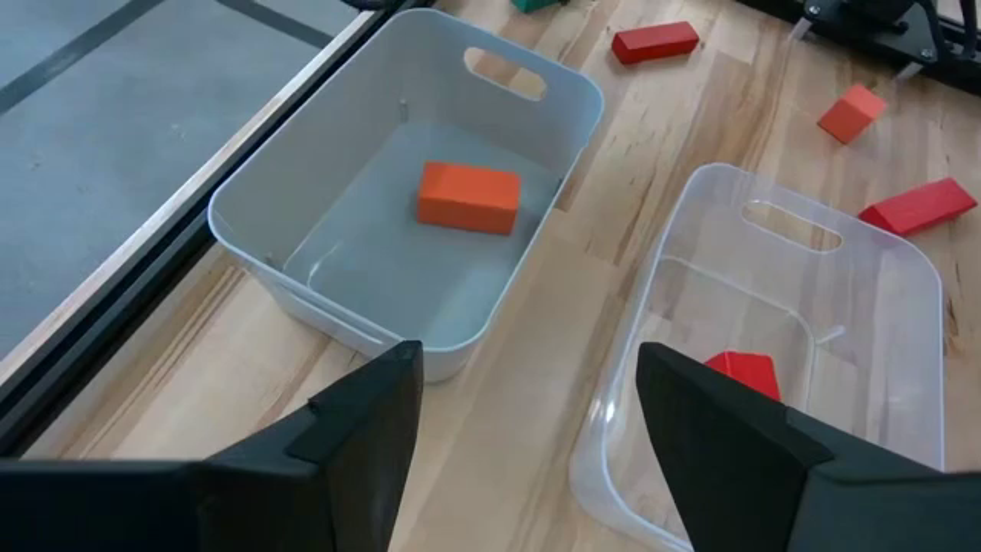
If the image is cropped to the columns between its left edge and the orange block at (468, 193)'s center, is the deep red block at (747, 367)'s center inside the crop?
No
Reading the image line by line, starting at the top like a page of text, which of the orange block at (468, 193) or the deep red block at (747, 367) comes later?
The deep red block
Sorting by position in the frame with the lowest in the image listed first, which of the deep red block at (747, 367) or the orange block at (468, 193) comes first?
The deep red block
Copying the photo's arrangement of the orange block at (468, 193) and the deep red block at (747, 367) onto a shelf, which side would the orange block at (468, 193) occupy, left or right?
Left
